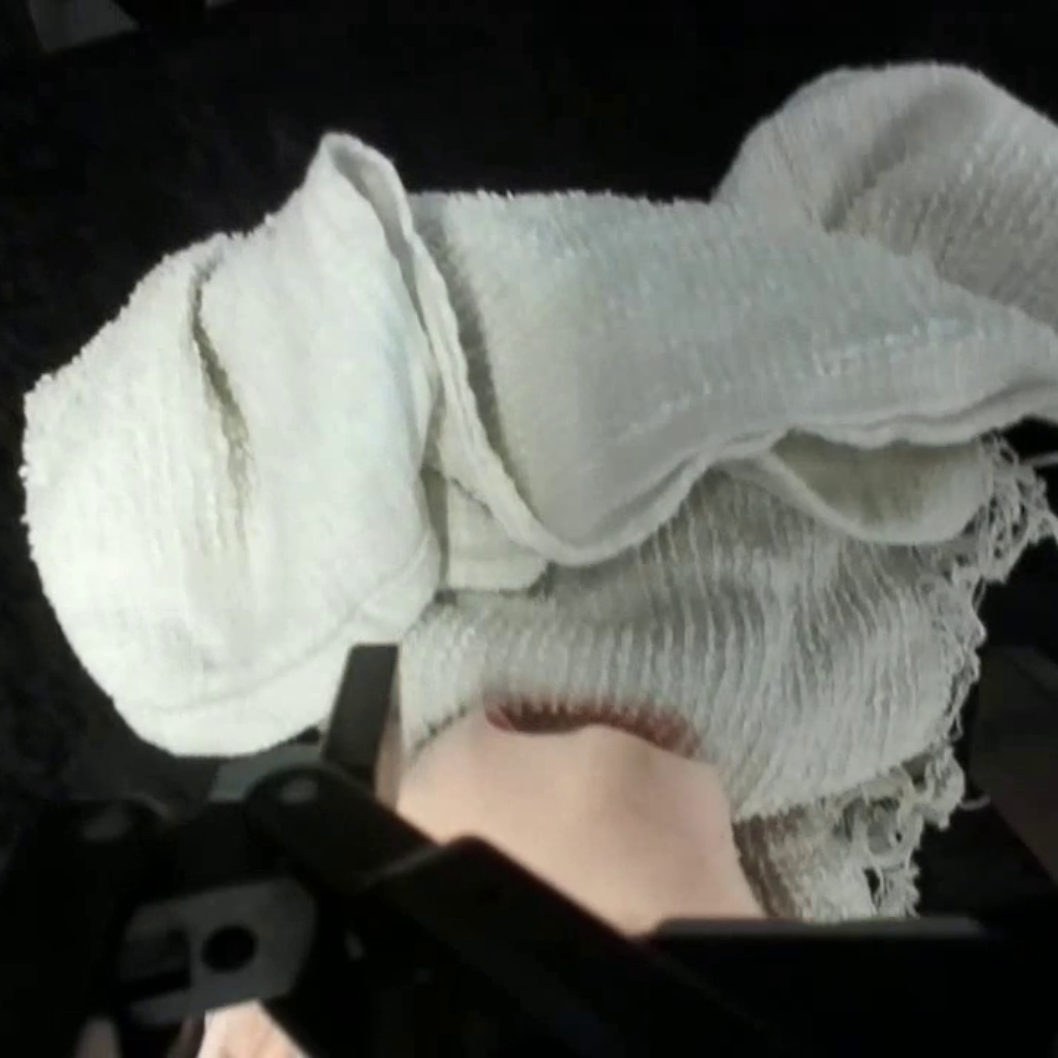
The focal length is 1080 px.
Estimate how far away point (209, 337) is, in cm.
24.0
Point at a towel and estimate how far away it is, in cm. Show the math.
Location: (566, 438)
Opposite edges: (315, 156), (950, 750)
Apparent span = √((950 - 315)² + (750 - 156)²) = 870 px
Physical span ≈ 19.3 cm
Distance from the camera = focal length × physical span / apparent span = 1080 × 19.3 / 870 = 24.0 cm
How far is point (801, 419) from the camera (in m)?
0.214
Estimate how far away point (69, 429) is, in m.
0.251
